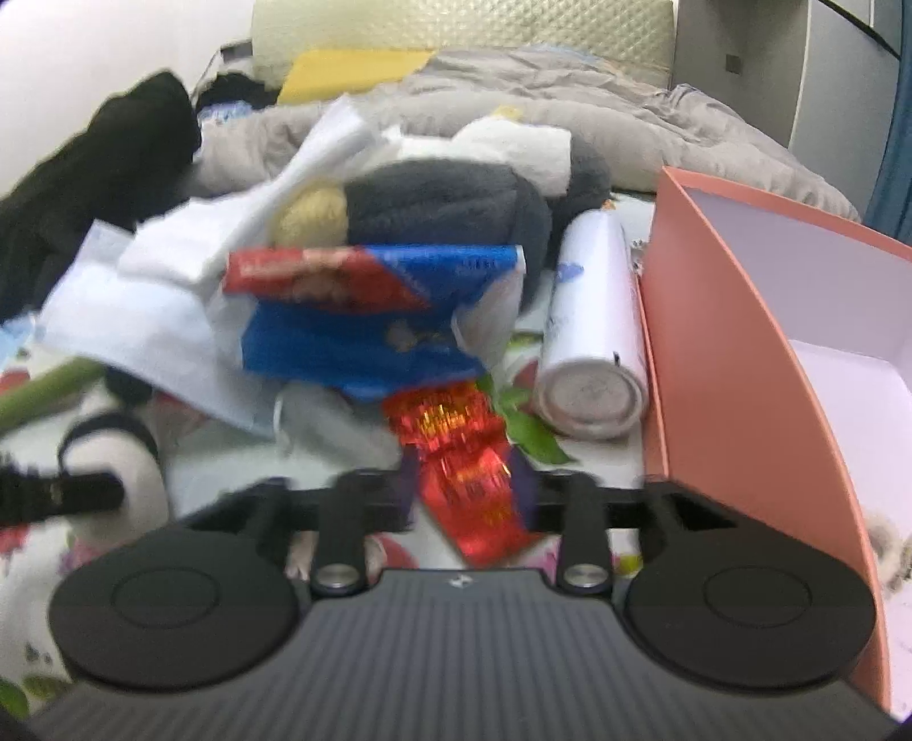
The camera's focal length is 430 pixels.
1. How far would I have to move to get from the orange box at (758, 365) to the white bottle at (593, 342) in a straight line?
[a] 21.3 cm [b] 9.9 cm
b
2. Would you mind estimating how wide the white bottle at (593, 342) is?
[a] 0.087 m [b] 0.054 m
b
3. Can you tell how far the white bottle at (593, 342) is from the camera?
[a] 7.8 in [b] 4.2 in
a
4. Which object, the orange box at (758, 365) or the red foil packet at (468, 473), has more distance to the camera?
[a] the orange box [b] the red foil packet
b
